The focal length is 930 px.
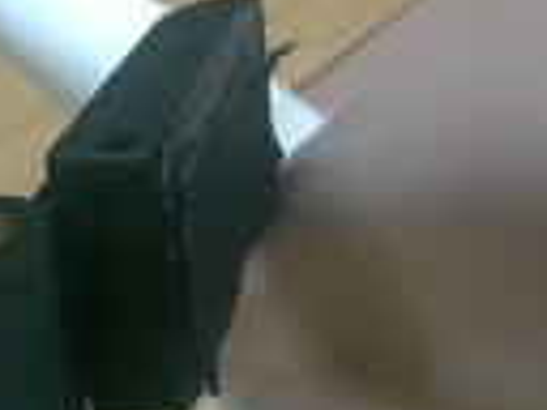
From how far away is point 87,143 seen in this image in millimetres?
82

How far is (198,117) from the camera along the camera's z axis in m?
0.086

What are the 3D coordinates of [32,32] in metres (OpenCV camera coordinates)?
(-0.029, -0.022, 0.121)

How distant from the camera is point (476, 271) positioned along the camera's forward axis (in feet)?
0.269

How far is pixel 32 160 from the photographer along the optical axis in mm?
419

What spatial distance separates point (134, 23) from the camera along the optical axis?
4.58 inches

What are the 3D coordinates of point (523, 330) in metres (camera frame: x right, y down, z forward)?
(0.022, 0.011, 0.080)

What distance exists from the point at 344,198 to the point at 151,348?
2.3 centimetres

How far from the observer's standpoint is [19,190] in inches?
16.10

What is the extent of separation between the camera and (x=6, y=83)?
1.489ft

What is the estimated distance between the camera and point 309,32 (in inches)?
17.40

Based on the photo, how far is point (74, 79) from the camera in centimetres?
11.7

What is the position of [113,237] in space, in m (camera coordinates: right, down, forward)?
(-0.013, 0.002, 0.082)
